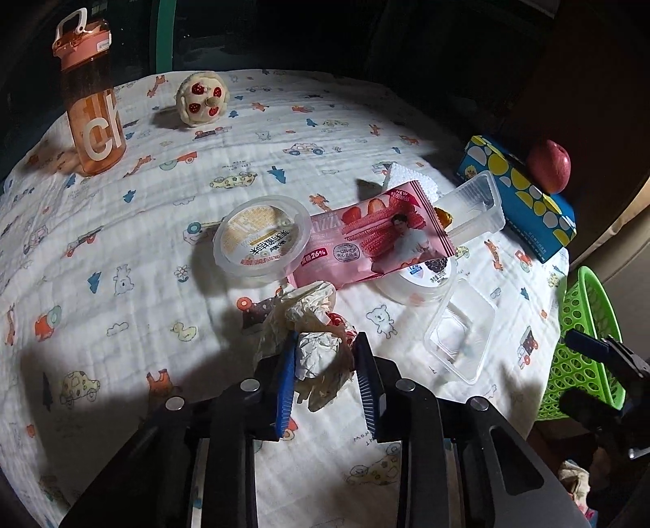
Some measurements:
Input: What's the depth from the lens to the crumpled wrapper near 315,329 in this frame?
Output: 4.7 in.
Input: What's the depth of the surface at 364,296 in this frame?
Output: 7.7 in.
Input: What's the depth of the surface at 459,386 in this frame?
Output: 6.5 in.
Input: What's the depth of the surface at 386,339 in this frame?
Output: 7.1 in.
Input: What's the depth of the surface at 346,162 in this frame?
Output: 11.7 in.
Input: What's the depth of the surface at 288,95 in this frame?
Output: 16.2 in.
